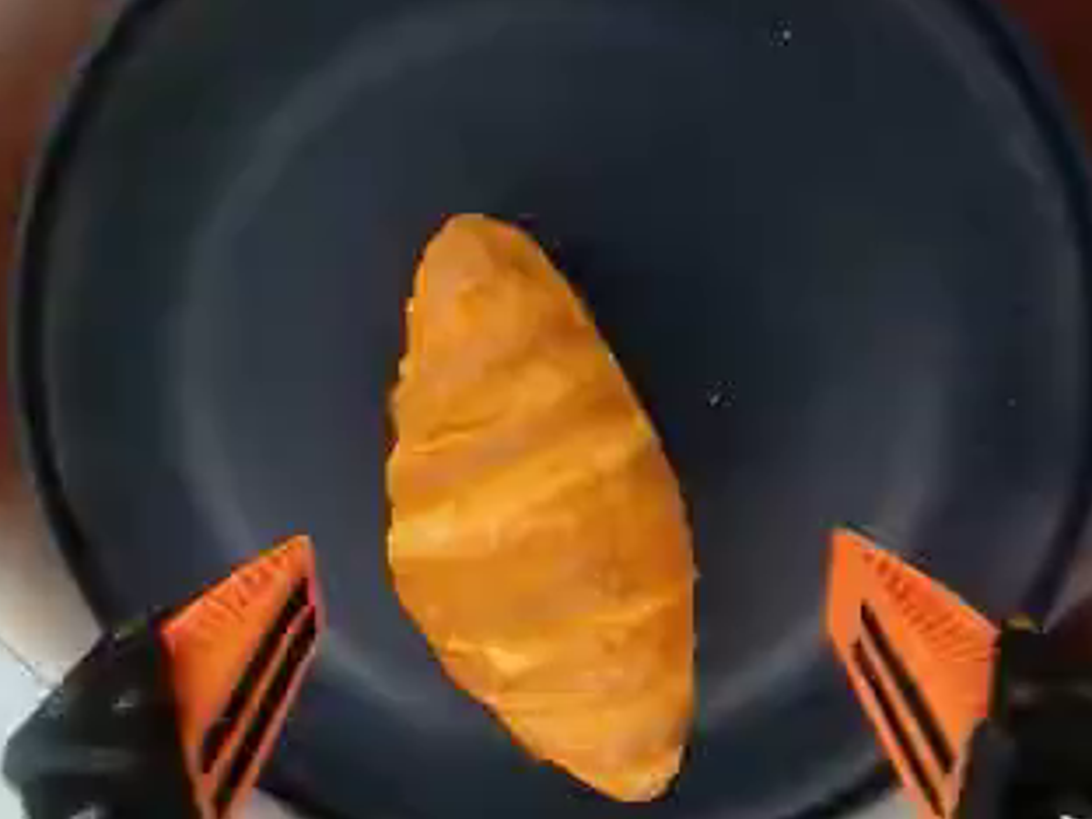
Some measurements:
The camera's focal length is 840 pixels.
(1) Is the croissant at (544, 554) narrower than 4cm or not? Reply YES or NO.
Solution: NO.
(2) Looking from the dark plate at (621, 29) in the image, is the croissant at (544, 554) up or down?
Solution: down
